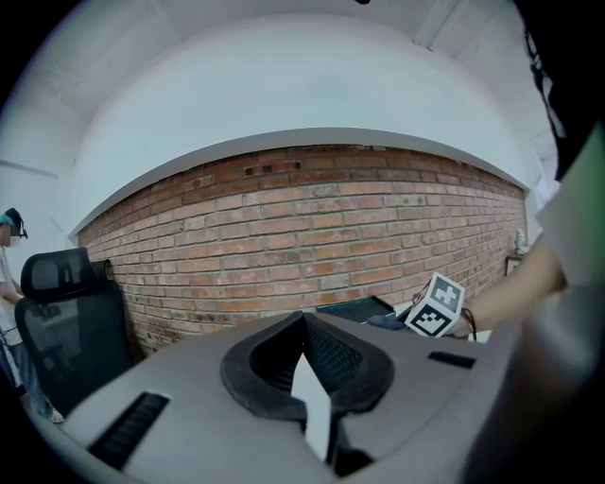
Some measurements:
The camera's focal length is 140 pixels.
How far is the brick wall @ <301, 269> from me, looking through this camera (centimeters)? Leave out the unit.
52.4

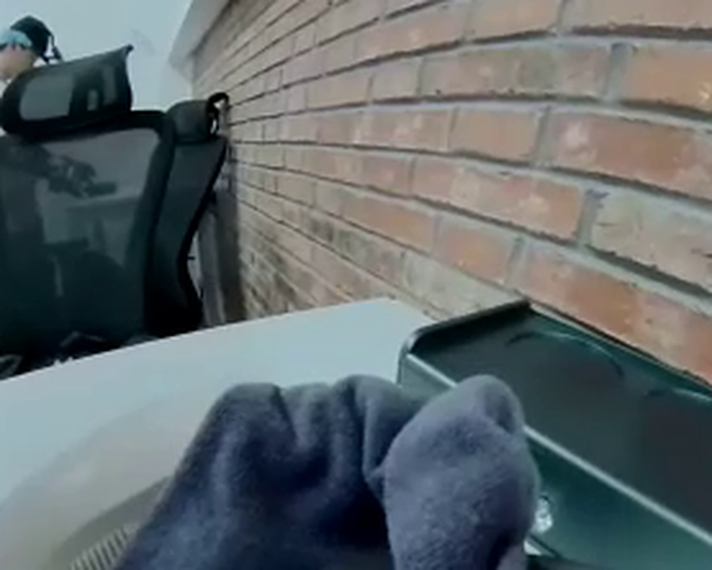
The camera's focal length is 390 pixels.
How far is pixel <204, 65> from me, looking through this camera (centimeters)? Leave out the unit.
185.8

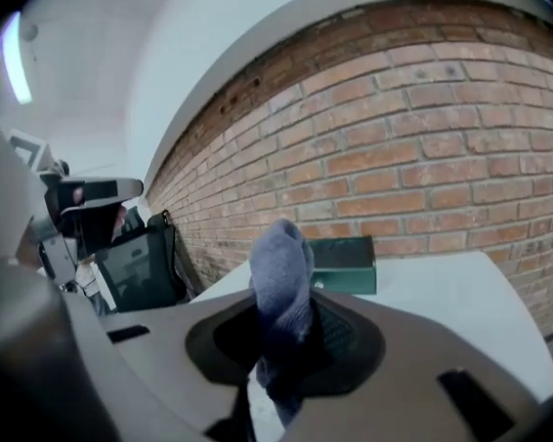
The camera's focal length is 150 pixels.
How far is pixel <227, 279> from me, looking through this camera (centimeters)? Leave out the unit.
51.4

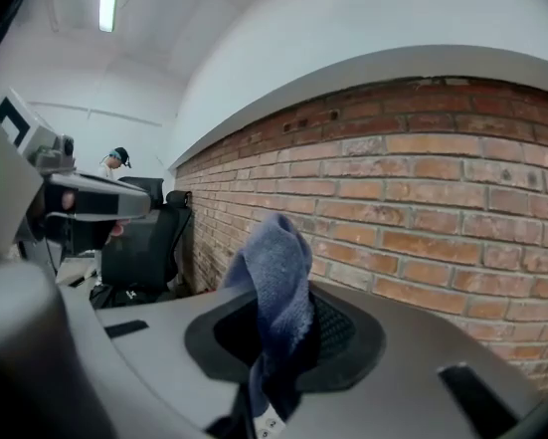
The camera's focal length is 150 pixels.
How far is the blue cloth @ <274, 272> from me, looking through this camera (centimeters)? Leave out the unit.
8.8

